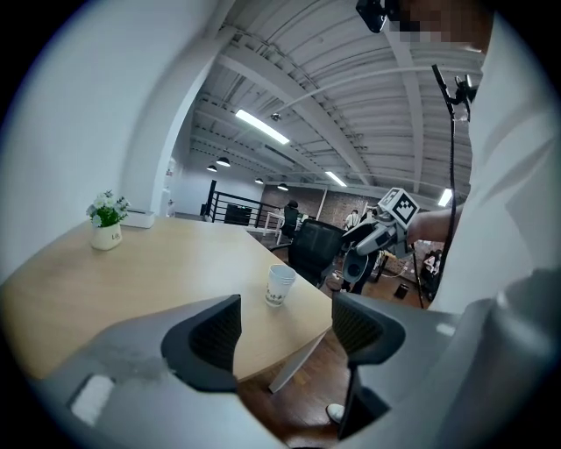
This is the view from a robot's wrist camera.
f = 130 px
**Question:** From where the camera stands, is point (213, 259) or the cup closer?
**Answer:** cup

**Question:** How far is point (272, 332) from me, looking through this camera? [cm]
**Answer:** 25

